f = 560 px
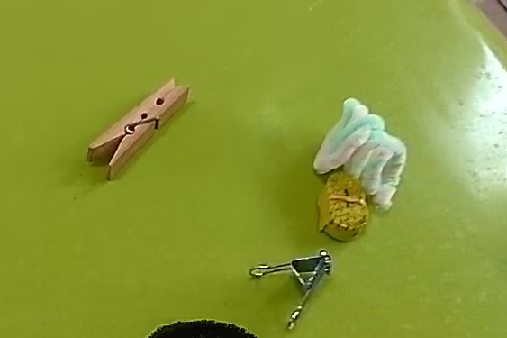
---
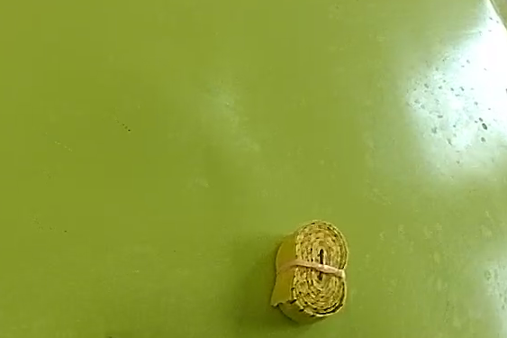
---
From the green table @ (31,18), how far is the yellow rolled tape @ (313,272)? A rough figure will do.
13 centimeters
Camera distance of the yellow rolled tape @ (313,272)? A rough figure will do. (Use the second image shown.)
16 centimeters
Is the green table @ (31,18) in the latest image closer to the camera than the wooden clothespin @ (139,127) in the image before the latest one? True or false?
true
